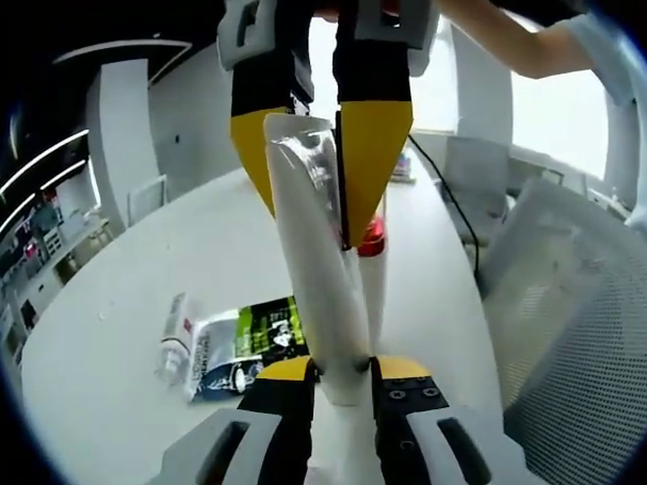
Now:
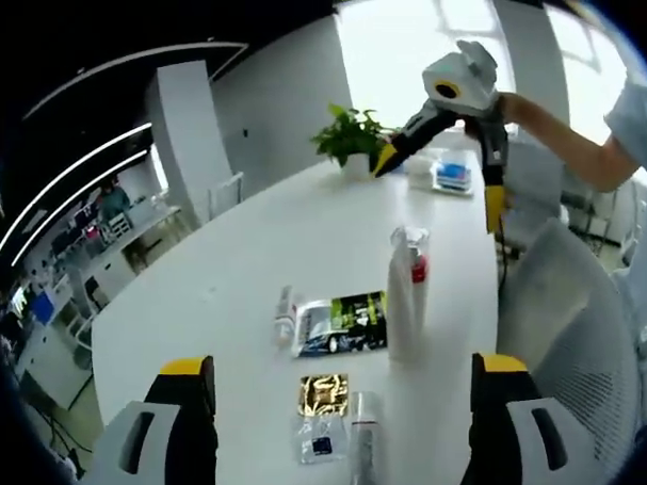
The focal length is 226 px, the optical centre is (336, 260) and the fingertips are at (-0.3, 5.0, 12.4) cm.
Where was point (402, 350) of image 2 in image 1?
[348, 384]
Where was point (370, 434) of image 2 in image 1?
out of view
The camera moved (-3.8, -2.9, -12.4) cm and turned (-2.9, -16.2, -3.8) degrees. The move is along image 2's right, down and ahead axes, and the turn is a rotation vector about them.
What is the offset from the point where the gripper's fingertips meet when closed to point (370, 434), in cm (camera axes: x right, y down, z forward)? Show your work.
Same point in image 1: out of view, so can't triangulate
Depth by eye ≈ 18.2 cm
Right of the camera ≈ 3.5 cm
Down from the camera ≈ 18.0 cm
Offset = (right, down, depth) − fingertips = (3.5, 18.0, 18.2) − (-0.3, 5.0, 12.4) = (3.8, 13.0, 5.8) cm
Between the fingers? no
